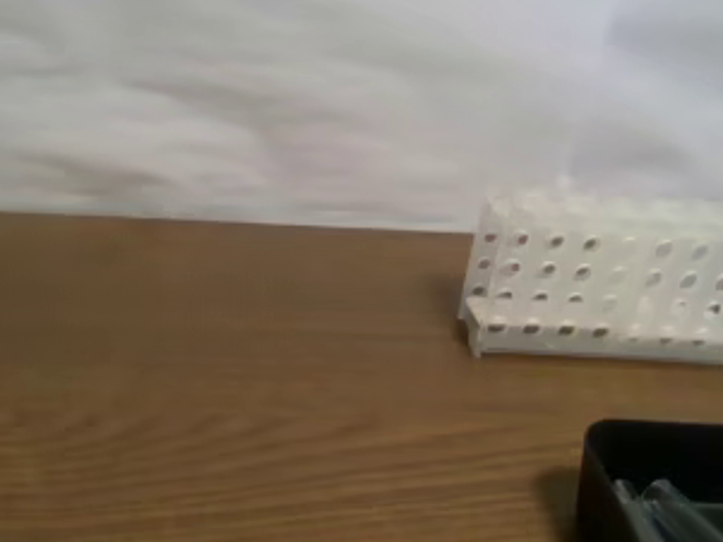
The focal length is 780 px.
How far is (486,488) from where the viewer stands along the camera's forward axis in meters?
0.382

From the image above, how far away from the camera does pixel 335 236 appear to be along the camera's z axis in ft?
2.068

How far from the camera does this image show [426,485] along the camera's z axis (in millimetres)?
378

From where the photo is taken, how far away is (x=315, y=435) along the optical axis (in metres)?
0.401

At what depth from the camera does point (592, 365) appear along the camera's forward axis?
1.640 feet

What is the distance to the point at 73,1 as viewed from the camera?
0.543 meters

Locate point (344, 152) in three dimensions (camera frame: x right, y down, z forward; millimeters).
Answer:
(-15, -92, 621)

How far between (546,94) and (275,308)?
0.277m

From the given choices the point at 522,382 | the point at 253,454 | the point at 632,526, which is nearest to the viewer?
the point at 632,526

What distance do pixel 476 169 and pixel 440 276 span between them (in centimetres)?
10.7

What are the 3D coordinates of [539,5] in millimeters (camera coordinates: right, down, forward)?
(127, -192, 595)

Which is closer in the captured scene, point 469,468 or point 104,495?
point 104,495

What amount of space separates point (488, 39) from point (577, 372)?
0.260 meters

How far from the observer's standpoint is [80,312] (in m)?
0.477

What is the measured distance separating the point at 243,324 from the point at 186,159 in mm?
178

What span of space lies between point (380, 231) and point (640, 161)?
0.216 metres

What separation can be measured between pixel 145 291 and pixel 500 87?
311 millimetres

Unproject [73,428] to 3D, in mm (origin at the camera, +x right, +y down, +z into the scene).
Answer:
(-146, 80, 377)

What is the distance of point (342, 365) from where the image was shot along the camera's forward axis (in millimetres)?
465

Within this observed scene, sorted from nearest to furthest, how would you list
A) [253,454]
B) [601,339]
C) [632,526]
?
[632,526]
[253,454]
[601,339]

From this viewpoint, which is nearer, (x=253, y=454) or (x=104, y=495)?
(x=104, y=495)

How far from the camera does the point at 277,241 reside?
61.2 cm

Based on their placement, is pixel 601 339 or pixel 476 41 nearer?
pixel 601 339
